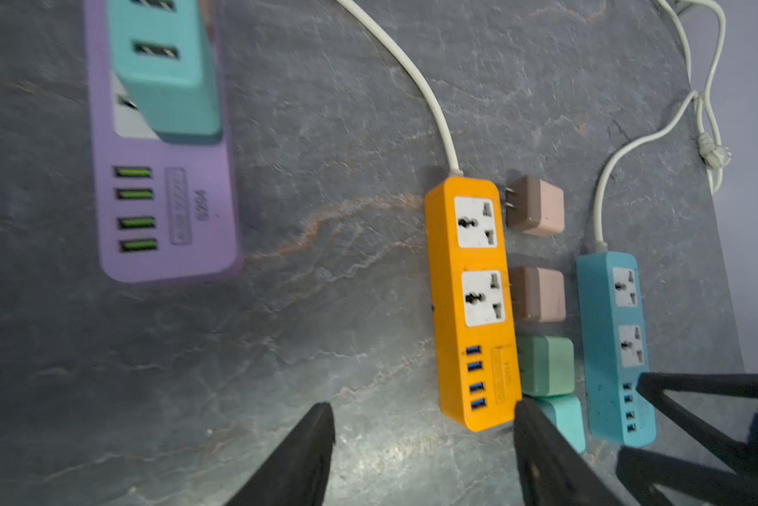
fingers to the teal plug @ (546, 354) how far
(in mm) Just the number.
163
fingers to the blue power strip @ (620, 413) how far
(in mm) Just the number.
241
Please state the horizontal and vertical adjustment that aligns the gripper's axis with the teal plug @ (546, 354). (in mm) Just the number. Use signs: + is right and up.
(100, -76)
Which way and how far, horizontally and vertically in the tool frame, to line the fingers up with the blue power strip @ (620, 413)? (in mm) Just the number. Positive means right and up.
(173, -135)
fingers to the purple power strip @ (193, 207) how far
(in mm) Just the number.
135
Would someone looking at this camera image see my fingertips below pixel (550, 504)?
no
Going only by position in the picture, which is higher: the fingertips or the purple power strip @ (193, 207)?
the purple power strip @ (193, 207)
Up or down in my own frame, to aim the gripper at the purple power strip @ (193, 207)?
up
